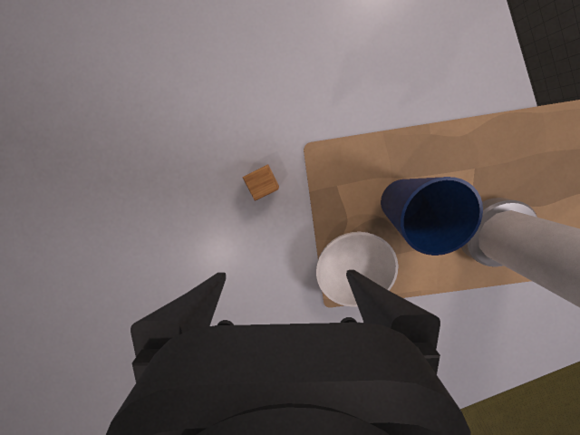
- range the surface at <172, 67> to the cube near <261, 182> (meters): 0.17
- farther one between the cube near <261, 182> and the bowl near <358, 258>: bowl
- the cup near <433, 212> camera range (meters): 0.29
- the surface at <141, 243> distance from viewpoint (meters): 0.34
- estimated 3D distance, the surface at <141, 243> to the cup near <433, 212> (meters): 0.38
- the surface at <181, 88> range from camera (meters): 0.29
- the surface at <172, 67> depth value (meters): 0.28
